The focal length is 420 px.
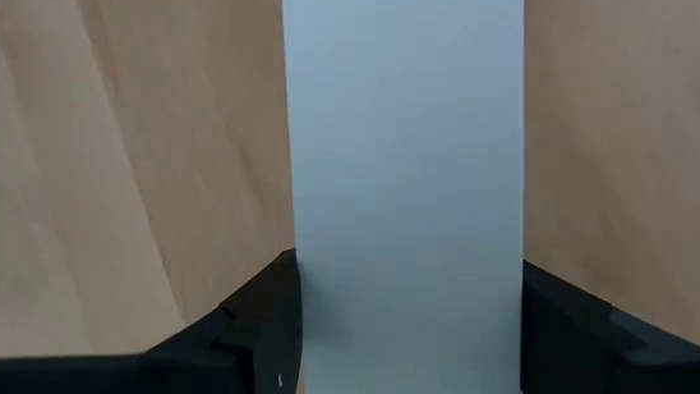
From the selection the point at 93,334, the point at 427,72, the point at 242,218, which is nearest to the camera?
the point at 427,72

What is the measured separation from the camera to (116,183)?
168 millimetres

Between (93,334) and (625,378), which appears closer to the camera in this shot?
(625,378)

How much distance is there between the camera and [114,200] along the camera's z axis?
169mm

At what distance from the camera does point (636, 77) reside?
0.114 meters

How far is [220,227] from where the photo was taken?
154mm

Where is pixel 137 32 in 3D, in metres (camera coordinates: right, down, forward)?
(-0.085, -0.065, 0.166)

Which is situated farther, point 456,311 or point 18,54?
point 18,54

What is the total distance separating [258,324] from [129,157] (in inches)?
5.05

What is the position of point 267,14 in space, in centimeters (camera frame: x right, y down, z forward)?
(-2.9, -6.5, 14.8)

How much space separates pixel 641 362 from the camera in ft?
0.173

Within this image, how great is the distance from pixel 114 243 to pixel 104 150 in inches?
1.50

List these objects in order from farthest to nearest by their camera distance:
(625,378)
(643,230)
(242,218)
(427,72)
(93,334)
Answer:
(93,334)
(242,218)
(643,230)
(427,72)
(625,378)

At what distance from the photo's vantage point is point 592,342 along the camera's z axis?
0.202ft

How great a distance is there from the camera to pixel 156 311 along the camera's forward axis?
162 millimetres

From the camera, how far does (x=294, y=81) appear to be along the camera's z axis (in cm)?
8.8

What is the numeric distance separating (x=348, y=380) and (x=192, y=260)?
89mm

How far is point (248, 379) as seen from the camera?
0.061m

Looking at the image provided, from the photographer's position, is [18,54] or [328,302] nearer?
[328,302]

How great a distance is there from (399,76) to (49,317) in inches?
7.26

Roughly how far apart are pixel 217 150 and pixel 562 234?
0.119 m

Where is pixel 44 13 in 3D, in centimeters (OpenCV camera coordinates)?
(-13.3, -7.9, 18.1)
